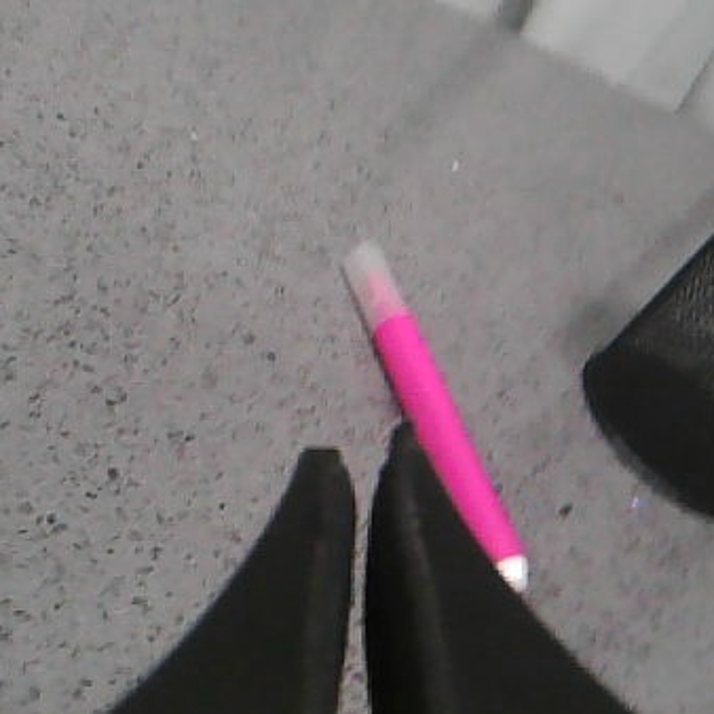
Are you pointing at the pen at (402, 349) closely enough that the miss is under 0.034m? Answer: no
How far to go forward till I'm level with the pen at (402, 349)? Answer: Around 0.203m forward.
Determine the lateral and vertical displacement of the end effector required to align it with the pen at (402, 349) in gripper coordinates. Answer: Shift 0.014m right and 0.083m down.
